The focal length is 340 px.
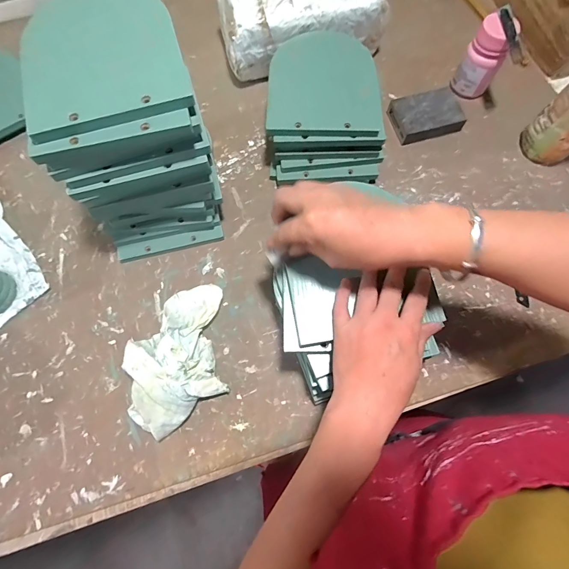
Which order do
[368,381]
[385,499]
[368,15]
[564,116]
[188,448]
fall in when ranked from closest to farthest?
1. [385,499]
2. [368,381]
3. [188,448]
4. [564,116]
5. [368,15]

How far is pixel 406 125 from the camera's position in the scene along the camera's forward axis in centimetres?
53.2

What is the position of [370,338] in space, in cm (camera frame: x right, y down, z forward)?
(7.8, 4.8, 30.9)

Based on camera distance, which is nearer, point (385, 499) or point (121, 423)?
point (385, 499)

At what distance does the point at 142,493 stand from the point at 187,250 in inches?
12.18

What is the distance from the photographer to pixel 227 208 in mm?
514

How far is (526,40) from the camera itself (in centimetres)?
62.8

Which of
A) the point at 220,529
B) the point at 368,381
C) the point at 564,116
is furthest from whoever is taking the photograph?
the point at 220,529

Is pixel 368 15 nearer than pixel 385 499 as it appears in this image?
No

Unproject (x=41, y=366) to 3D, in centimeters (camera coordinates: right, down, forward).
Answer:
(-31.8, 10.7, 44.9)

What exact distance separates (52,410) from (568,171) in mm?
805

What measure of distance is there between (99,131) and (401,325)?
328 millimetres

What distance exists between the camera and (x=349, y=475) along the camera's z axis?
27.4 cm

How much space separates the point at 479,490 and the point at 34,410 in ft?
1.607

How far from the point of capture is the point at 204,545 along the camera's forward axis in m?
1.209

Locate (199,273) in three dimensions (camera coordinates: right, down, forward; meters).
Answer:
(-0.120, -0.016, 0.484)

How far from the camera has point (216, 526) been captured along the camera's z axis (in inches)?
47.70

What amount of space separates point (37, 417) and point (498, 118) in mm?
807

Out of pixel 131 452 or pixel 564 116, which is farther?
pixel 564 116

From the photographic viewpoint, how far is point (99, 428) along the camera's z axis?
0.423m

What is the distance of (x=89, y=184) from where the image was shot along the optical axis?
0.355 m

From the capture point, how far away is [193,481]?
16.04 inches

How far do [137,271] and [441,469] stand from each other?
43.0 centimetres
